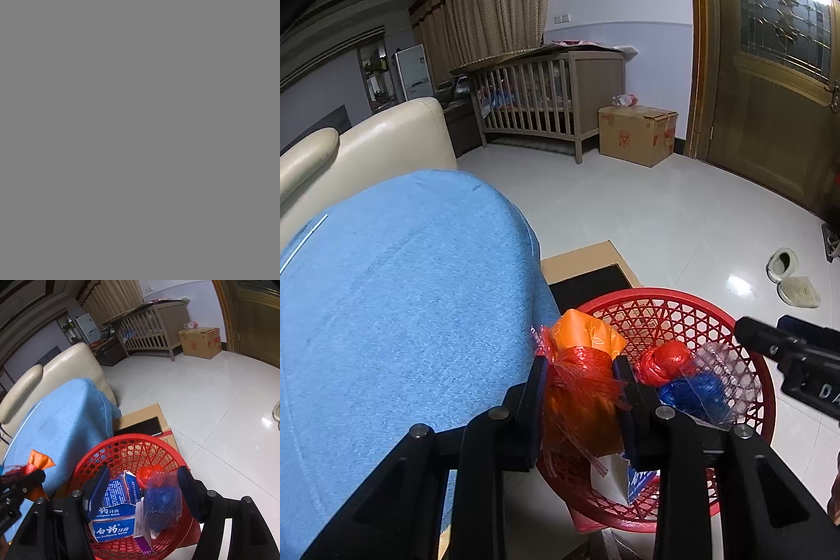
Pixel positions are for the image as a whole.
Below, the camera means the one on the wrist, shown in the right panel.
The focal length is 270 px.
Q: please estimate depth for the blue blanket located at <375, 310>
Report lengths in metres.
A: I'd say 0.242 m.
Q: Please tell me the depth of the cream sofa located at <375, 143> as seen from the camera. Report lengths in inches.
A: Around 22.7 in.
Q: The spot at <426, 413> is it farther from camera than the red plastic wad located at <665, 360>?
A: No.
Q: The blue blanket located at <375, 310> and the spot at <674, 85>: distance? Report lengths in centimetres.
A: About 224.9 cm, straight-line.
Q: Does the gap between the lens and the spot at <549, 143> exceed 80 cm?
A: Yes.
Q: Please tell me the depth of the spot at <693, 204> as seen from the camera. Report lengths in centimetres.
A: Depth: 136.4 cm.
